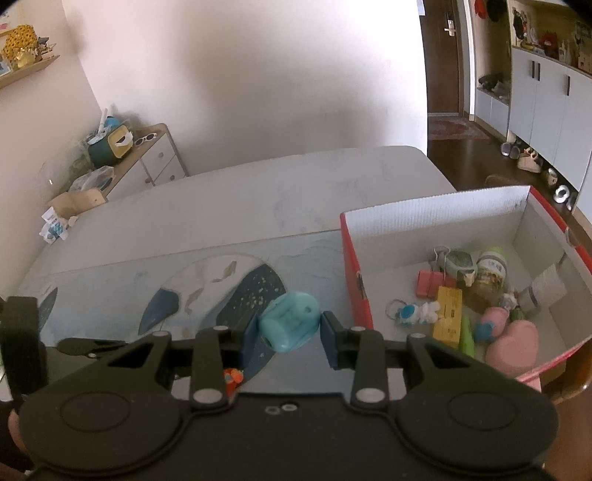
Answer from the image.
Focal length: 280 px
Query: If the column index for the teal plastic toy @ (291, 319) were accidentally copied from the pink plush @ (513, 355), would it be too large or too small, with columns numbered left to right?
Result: too large
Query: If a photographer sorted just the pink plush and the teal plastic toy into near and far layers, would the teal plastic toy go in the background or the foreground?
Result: the foreground
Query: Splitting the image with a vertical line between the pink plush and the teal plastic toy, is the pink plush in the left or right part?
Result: right
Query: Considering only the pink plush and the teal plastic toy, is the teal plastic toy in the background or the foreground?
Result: the foreground
